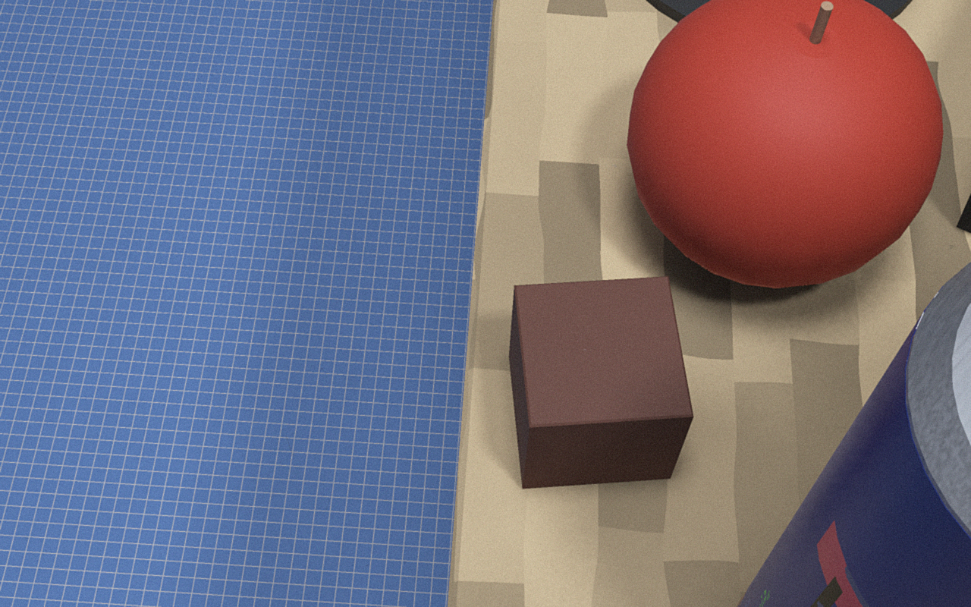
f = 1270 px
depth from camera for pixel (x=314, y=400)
122.7 cm

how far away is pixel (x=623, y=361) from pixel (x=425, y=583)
90.9 cm

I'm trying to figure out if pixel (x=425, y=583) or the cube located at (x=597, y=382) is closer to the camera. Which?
The cube located at (x=597, y=382)

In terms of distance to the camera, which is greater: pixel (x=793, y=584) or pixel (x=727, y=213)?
Pixel (x=727, y=213)

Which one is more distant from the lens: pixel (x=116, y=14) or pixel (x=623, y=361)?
Pixel (x=116, y=14)

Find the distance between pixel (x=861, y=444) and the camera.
17.3 cm

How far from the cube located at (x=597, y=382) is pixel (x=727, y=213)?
4.7 cm

